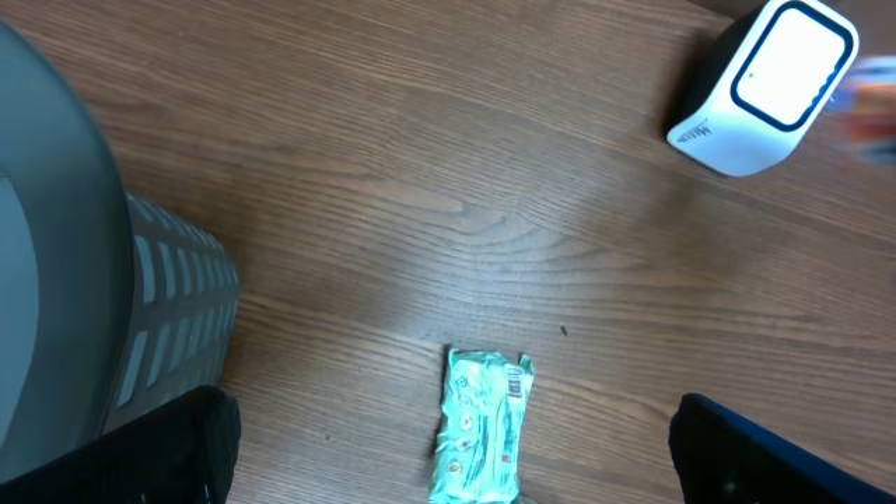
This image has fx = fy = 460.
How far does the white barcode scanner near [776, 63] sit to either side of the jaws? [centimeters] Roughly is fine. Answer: 26 right
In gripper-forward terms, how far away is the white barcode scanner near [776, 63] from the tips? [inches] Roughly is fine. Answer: 12
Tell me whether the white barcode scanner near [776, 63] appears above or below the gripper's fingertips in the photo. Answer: above
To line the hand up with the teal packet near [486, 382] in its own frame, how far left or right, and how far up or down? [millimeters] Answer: 30 right and 186 down
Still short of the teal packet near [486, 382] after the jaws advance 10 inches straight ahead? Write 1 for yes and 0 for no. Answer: 0
